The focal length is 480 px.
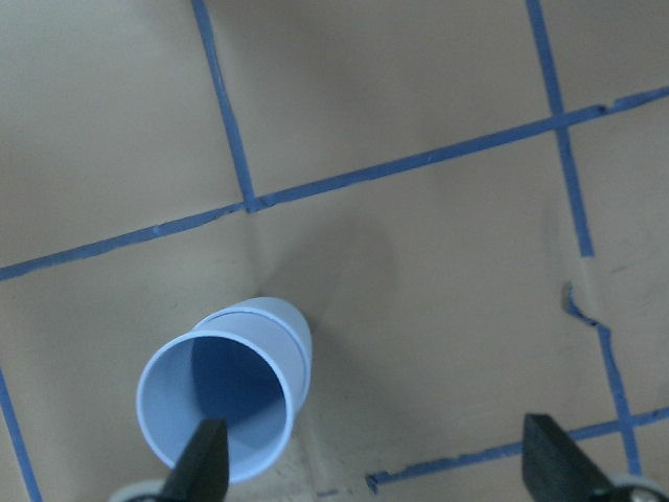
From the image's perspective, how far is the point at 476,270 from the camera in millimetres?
372

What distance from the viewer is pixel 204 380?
320 millimetres

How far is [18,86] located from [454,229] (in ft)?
1.187

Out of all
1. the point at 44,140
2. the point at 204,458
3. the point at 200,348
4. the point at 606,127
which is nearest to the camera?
the point at 204,458

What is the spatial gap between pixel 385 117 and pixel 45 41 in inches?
10.77

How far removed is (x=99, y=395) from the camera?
0.397 meters

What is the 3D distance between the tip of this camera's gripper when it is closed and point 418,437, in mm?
248

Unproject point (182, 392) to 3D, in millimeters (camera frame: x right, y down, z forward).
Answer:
(-95, 87, 289)

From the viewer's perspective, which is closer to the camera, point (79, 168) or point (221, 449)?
point (221, 449)

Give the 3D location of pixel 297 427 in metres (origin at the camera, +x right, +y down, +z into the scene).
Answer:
(-0.035, 0.145, 0.389)

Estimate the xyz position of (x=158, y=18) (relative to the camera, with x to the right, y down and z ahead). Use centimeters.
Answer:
(-14.1, -17.7, 37.1)

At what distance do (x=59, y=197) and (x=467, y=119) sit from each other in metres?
0.327

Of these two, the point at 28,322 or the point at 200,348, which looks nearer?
the point at 200,348

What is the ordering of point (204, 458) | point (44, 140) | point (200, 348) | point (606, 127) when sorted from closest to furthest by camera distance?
point (204, 458) → point (200, 348) → point (606, 127) → point (44, 140)

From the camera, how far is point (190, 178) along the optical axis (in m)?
0.379

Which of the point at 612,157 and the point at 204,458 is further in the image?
the point at 612,157

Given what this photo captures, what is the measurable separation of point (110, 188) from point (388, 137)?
22.3 centimetres

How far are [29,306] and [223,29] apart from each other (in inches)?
10.71

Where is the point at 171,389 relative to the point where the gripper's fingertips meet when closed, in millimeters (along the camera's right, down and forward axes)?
(-109, 22, 120)

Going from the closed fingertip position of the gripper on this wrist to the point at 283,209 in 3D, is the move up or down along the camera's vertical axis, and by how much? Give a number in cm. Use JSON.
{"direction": "up", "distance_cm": 9.0}

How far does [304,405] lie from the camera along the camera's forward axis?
388 millimetres

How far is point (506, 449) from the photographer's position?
0.382 m

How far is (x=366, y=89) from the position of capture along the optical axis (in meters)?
0.367

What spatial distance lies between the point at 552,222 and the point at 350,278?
15.9 cm

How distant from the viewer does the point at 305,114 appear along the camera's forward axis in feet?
1.217

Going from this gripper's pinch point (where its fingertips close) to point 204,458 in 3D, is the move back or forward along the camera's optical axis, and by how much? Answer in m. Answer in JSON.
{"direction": "back", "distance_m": 0.039}

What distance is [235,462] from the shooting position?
25.0cm
